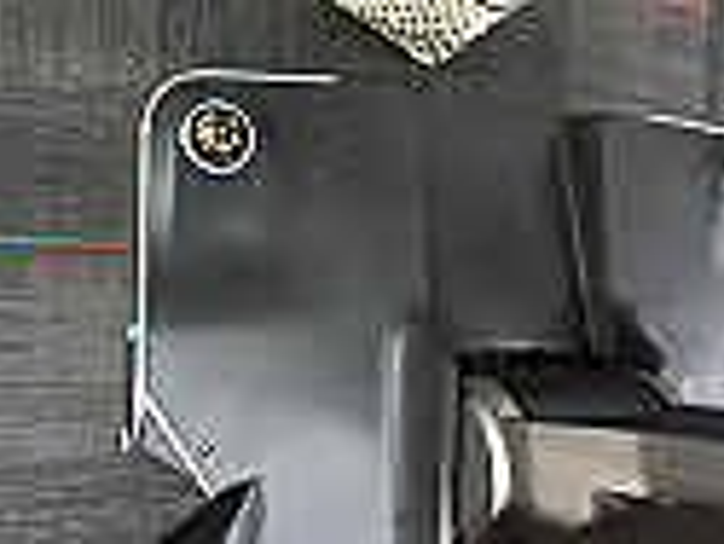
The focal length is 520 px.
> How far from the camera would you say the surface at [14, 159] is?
57 centimeters
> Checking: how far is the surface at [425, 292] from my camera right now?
44 centimeters
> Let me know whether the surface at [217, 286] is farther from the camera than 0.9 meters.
no
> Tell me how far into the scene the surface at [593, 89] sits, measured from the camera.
85 centimeters
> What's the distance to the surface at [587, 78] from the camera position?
85 centimeters
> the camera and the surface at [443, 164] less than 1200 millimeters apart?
yes
